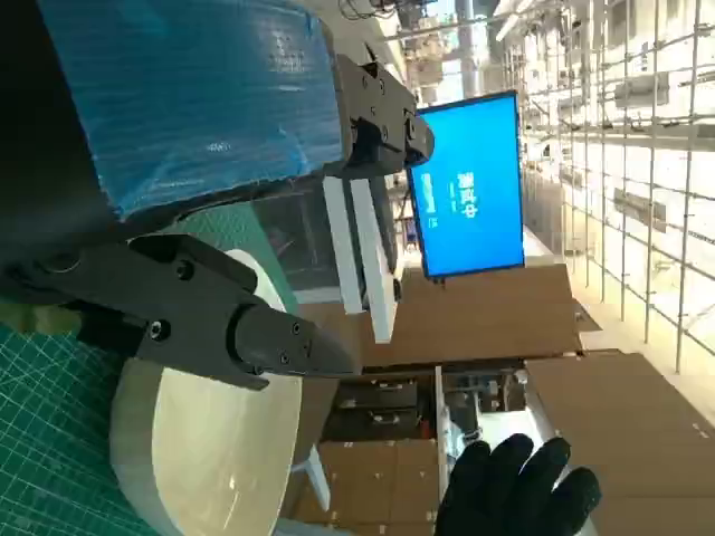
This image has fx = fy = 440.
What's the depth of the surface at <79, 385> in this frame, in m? 0.26
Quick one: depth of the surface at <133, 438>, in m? 0.27
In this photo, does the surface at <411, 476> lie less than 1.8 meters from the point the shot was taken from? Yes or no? No.
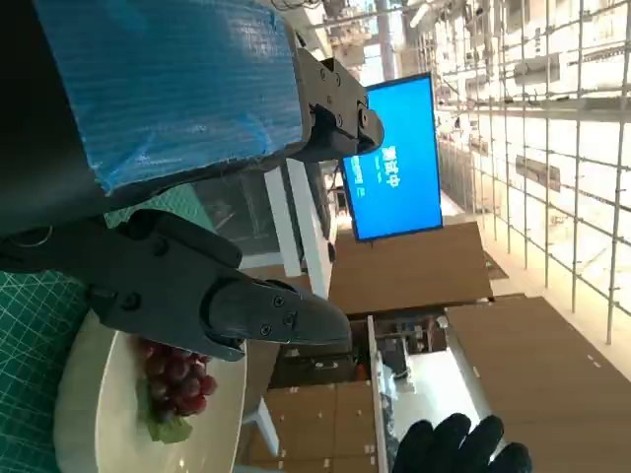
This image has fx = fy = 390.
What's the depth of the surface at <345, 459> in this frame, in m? 2.18
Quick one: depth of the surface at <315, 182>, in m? 1.45
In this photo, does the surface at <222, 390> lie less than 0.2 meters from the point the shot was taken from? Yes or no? No.
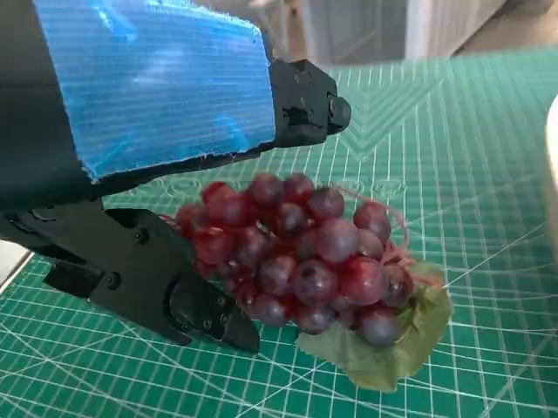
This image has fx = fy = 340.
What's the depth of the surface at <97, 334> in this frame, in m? 0.19
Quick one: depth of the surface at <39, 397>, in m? 0.17
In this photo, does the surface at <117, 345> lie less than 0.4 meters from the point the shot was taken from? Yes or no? Yes.
